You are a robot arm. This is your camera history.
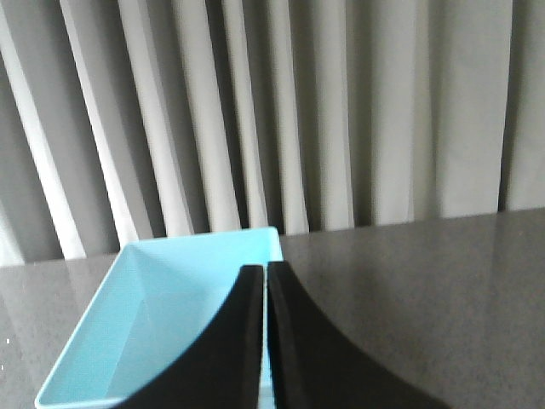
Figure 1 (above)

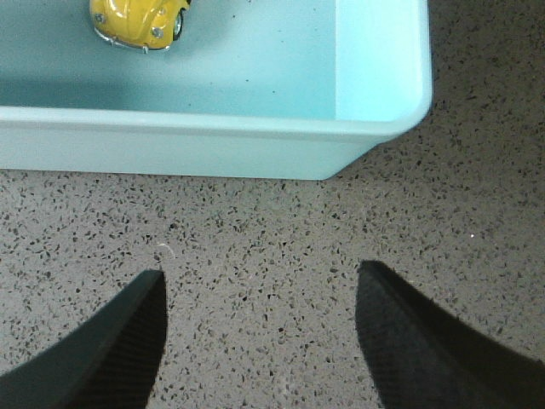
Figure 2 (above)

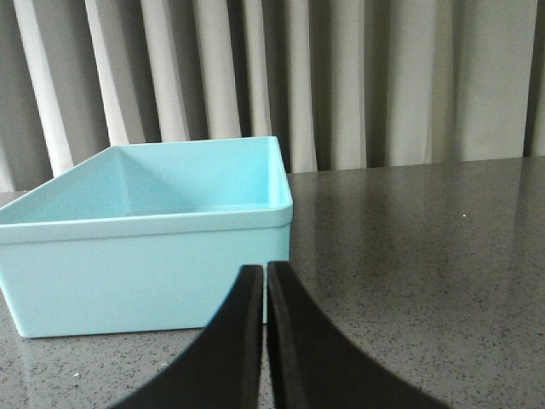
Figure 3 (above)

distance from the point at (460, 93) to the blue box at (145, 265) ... 0.640 meters
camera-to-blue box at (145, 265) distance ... 0.310 meters
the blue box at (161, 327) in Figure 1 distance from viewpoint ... 0.595 meters
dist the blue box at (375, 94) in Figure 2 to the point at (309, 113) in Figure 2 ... 0.064 meters
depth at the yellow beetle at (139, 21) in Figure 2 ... 0.214 meters
